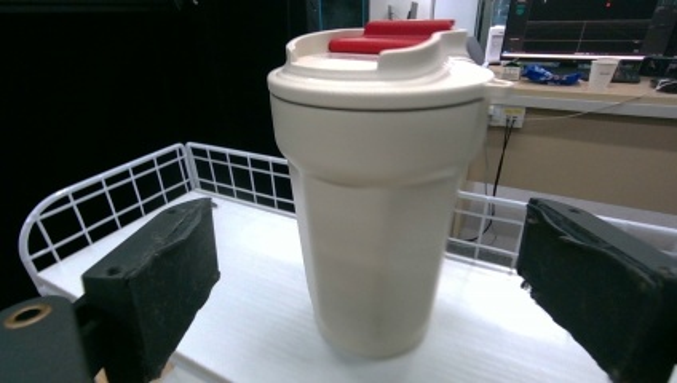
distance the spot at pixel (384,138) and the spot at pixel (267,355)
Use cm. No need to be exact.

That's roughly 14 cm.

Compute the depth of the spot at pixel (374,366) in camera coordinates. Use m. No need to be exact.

Depth: 0.18 m.

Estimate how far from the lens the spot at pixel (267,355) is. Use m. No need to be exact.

0.19 m, roughly.

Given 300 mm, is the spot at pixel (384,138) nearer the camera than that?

Yep.

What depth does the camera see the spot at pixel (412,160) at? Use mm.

Estimated at 123 mm.

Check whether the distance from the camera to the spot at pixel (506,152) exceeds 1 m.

Yep.

